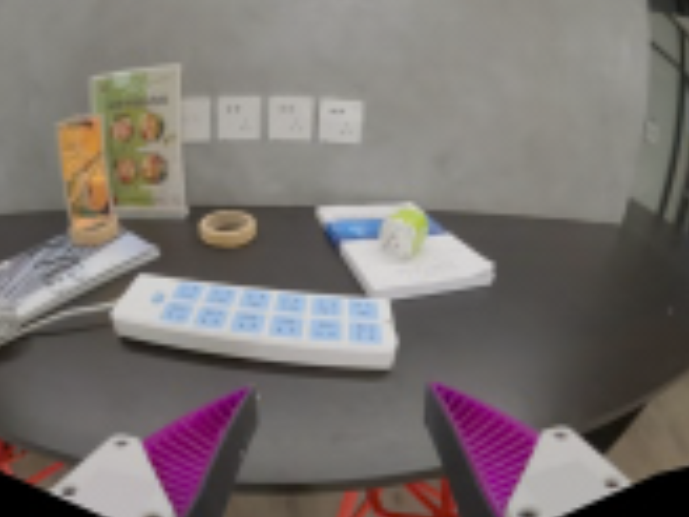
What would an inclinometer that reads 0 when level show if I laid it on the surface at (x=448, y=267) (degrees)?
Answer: 1 deg
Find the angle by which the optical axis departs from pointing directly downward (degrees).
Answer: 61 deg
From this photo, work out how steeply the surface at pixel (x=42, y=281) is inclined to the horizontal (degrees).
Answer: 1 deg
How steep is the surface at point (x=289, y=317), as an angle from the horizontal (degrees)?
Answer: 1 deg
